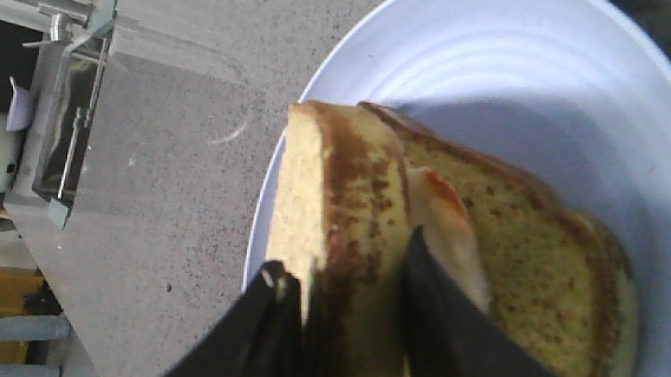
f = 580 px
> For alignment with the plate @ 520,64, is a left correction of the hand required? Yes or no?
no
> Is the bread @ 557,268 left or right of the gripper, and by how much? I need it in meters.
0.055 metres to the right or so.
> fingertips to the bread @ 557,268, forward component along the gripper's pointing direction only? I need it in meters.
Still 0.035 metres.
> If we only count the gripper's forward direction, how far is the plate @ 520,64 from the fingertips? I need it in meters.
0.100 metres in the pointing direction.
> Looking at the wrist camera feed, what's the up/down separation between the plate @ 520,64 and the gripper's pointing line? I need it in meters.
0.025 metres up.
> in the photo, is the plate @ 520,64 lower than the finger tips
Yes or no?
No.
